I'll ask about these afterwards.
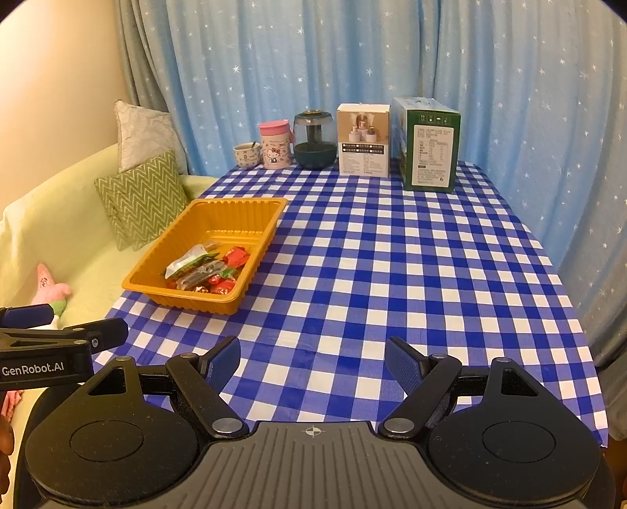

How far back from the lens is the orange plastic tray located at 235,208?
22.1 inches.

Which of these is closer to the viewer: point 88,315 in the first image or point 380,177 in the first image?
Point 380,177 in the first image.

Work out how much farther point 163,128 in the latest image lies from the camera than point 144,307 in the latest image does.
31.8 inches.

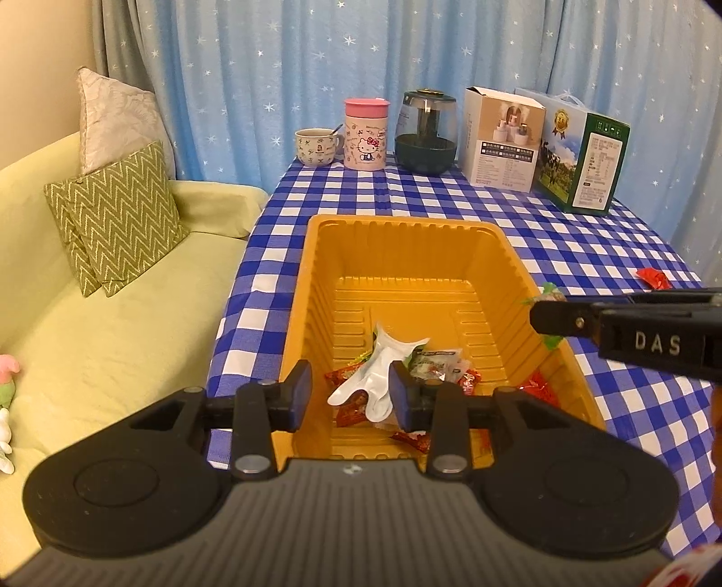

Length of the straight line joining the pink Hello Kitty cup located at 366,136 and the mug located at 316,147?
3.9 inches.

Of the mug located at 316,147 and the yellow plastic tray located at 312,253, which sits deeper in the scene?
The mug.

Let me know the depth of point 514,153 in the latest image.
21.6 inches.

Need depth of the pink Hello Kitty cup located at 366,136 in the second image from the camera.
23.4 inches.

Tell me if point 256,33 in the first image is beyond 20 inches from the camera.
Yes.

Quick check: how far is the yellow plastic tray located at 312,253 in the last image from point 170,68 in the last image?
43.8 inches.

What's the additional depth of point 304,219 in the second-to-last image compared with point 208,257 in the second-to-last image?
4.3 inches.

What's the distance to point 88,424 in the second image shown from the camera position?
19.9 inches.

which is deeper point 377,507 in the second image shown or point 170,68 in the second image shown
Point 170,68 in the second image shown.

